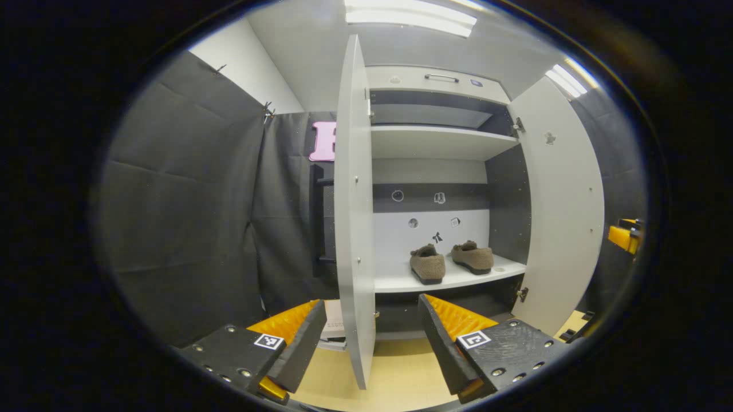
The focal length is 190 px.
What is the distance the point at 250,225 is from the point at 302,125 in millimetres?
744

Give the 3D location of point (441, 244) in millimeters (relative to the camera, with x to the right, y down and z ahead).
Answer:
(292, 164, 680)

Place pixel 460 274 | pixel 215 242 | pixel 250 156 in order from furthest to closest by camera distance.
1. pixel 250 156
2. pixel 215 242
3. pixel 460 274

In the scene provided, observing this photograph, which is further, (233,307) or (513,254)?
(233,307)

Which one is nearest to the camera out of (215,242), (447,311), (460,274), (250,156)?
(447,311)

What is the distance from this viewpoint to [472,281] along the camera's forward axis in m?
0.398

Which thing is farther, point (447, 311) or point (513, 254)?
point (513, 254)

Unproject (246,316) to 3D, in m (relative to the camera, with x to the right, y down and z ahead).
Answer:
(-0.708, 0.708, 0.700)

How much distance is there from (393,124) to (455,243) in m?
0.612

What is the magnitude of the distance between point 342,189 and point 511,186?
0.646 m

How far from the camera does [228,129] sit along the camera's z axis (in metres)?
0.678

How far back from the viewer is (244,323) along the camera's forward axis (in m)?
0.661

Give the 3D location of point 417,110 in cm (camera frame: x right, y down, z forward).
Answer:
(17.5, -40.5, 55.7)

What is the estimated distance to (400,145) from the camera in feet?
1.828

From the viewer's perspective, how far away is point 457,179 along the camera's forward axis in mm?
686

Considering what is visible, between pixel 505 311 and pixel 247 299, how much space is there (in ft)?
4.063

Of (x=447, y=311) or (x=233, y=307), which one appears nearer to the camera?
(x=447, y=311)

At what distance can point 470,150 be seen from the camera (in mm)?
558

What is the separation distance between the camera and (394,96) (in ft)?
1.559

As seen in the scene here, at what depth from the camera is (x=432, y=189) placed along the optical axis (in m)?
0.689

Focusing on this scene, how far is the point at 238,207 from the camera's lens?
808 mm

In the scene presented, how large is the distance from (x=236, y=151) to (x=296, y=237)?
65.6 cm

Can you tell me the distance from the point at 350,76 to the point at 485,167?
743 mm
